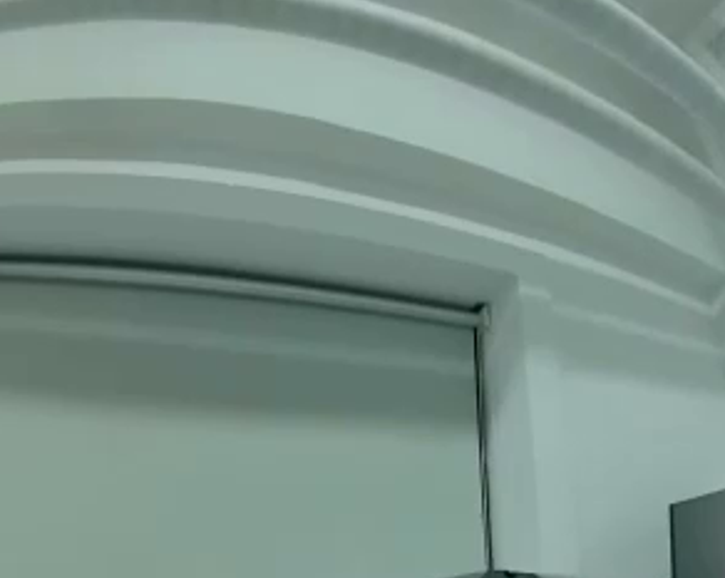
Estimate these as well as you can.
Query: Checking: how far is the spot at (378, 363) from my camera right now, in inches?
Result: 37.5 in.
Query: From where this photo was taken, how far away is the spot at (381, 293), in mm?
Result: 1026 mm.
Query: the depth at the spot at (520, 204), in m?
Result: 0.988 m.
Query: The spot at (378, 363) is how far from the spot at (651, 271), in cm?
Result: 99.4 cm.
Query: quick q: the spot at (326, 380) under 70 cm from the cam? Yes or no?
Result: No.
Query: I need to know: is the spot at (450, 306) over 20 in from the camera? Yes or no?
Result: Yes.
